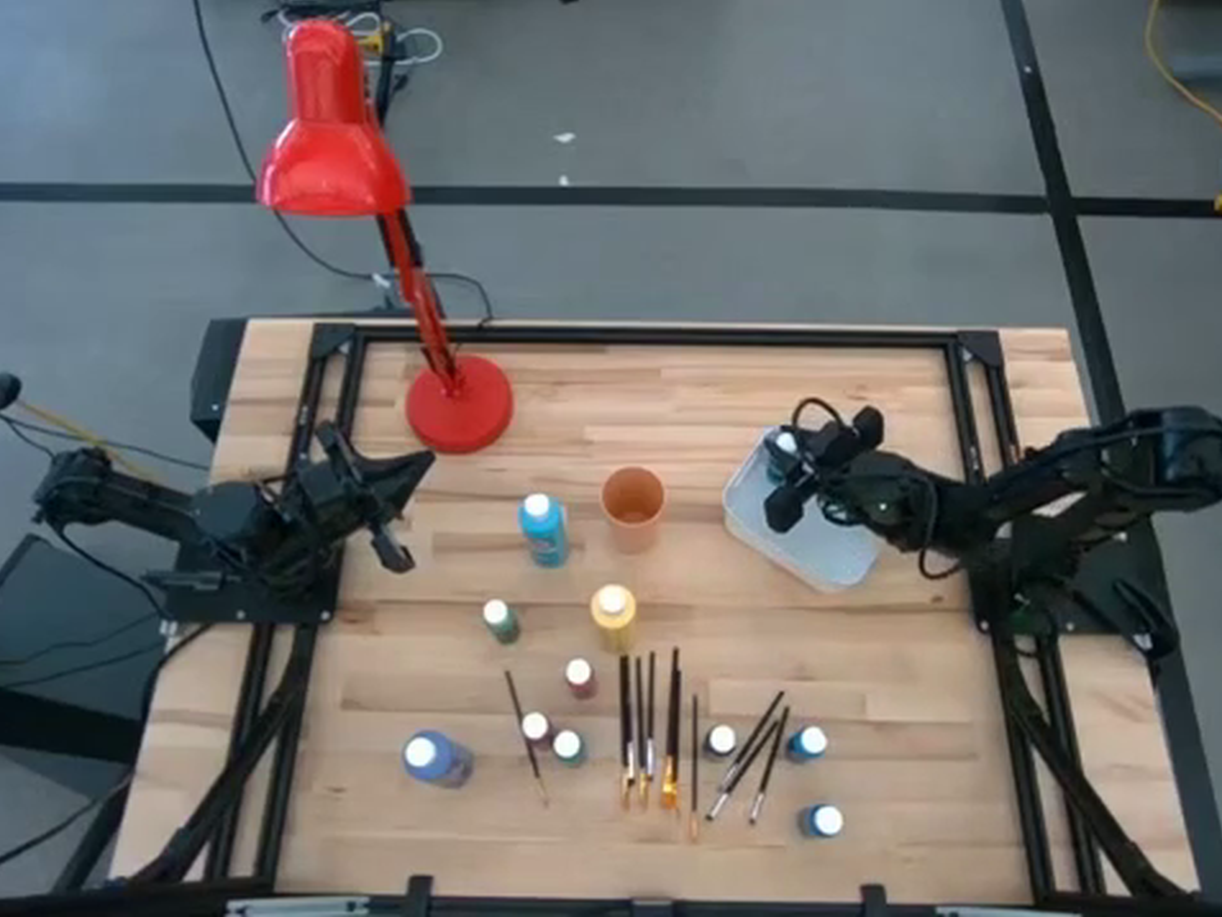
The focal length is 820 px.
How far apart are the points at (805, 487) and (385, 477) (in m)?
0.48
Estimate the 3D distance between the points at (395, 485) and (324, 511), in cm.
8.4
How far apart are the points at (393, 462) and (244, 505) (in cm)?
15.4
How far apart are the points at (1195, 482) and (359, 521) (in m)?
0.77
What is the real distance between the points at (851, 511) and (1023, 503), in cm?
19.7
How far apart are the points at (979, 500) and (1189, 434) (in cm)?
20.3
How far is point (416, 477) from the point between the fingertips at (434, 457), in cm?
2.9
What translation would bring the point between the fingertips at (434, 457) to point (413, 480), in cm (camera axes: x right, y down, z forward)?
-1.9, 2.5, -0.9
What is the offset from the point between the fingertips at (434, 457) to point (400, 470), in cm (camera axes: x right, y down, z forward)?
-3.5, 1.4, -0.3
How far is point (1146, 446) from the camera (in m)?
0.71
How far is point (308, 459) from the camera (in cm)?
80.4
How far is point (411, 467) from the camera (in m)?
0.88
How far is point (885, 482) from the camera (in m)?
0.84
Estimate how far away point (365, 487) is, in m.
0.87
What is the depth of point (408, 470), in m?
0.86
